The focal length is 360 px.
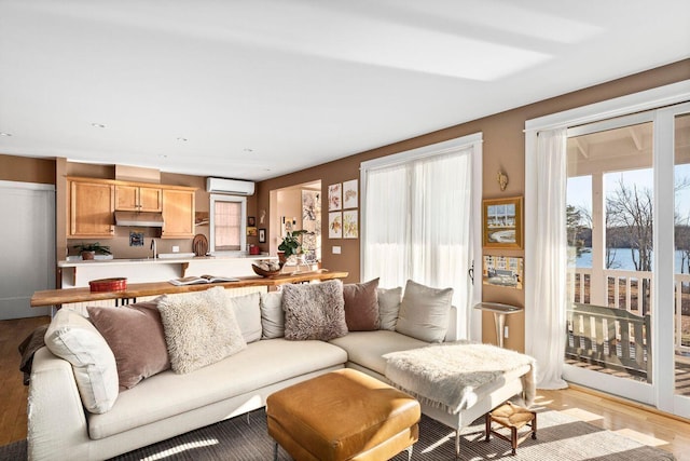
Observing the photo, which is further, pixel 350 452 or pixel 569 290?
pixel 569 290

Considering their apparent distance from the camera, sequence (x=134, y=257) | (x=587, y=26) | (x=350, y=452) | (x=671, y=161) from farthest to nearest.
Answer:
1. (x=134, y=257)
2. (x=671, y=161)
3. (x=587, y=26)
4. (x=350, y=452)

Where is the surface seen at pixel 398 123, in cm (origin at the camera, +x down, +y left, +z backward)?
(-118, -59, -396)

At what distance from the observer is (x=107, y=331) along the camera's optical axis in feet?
7.36

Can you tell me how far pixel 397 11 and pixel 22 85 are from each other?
3.04m

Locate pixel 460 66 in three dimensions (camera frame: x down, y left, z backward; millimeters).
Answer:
(-1187, -839, -2596)

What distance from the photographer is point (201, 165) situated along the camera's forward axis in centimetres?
634

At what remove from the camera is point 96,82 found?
2836 millimetres

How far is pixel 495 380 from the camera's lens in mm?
2279

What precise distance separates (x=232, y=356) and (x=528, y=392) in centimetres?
217

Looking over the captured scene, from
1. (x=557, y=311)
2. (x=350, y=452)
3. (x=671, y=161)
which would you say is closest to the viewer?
(x=350, y=452)

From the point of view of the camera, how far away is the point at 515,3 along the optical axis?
1883 millimetres

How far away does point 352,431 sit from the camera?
5.70 feet

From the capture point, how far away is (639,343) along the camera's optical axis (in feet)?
9.46

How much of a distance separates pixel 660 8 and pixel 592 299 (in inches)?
89.5

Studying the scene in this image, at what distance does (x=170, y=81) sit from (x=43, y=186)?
463 cm

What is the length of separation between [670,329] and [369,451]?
2.43m

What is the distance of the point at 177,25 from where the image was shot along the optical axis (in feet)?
6.73

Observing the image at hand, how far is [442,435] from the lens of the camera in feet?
7.93

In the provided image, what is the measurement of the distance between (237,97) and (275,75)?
0.63 metres

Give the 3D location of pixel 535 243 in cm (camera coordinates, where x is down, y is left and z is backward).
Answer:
(12, -176, -331)

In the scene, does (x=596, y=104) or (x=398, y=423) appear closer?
(x=398, y=423)

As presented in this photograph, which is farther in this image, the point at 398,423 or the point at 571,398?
the point at 571,398
